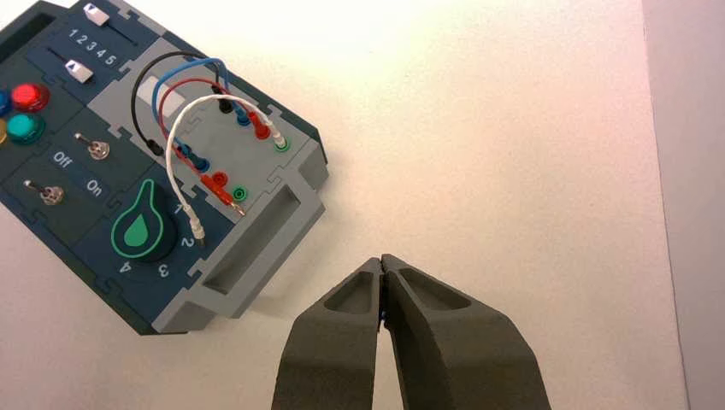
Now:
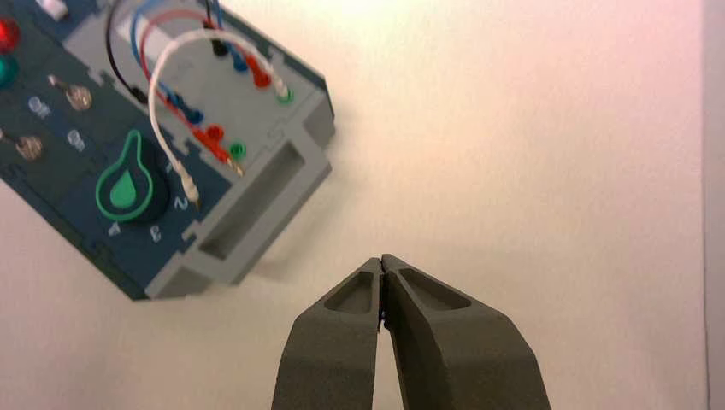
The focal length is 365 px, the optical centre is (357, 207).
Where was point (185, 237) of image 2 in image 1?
[190, 273]
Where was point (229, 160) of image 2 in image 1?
[232, 202]
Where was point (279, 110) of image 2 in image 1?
[278, 158]
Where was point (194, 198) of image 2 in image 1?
[200, 237]
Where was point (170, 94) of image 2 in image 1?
[181, 145]
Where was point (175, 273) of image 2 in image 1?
[181, 307]
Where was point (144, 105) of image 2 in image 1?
[158, 156]
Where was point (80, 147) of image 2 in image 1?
[98, 194]
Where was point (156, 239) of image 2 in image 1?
[164, 276]
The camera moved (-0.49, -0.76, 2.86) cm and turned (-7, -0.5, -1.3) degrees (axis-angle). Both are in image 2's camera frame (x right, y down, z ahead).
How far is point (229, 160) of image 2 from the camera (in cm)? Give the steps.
In image 1: (232, 202)
Lens distortion: small
With the camera's turn undone = (232, 202) rotated by (7, 0.5, 1.3) degrees = (235, 154)
Shift in x = 235 - 229 = 6 px, too small to triangulate
Depth ≈ 26.1 cm
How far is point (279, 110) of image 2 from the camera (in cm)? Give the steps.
In image 1: (278, 158)
Lens distortion: small
With the camera's turn undone = (278, 158) rotated by (7, 0.5, 1.3) degrees = (281, 110)
Shift in x = 281 - 279 = 2 px, too small to triangulate
Depth ≈ 27.9 cm
